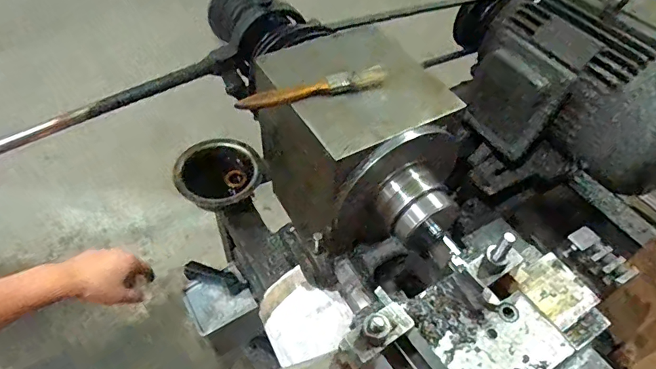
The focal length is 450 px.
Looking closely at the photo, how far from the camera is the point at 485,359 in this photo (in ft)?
1.26

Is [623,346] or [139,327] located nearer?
[623,346]

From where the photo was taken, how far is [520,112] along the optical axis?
0.59 m

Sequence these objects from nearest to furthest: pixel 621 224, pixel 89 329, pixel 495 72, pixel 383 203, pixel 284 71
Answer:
1. pixel 383 203
2. pixel 284 71
3. pixel 495 72
4. pixel 621 224
5. pixel 89 329

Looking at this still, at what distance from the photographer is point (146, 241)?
152.0cm

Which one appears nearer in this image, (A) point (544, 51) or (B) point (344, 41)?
(B) point (344, 41)

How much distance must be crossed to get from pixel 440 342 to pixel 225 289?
39.2cm

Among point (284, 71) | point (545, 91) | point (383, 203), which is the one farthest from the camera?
point (545, 91)

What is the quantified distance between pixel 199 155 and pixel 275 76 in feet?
0.94

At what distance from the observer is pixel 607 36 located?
0.57 metres

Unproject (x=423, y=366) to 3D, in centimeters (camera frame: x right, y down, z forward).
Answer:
(7.8, 14.8, 36.5)

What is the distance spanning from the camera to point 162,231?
1611 mm

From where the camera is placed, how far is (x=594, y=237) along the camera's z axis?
490mm

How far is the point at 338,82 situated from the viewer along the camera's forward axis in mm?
450

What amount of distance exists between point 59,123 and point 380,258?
431 millimetres

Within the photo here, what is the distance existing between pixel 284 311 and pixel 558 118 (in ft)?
1.49

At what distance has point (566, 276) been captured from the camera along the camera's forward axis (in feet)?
1.58

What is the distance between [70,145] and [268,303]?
56.60 inches

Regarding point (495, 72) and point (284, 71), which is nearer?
point (284, 71)

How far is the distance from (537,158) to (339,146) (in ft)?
1.31

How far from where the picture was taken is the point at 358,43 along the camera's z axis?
512 mm

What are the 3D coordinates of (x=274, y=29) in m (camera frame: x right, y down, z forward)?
(-0.072, -0.207, 0.598)

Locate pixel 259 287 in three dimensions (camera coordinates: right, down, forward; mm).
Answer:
(-102, 155, 670)
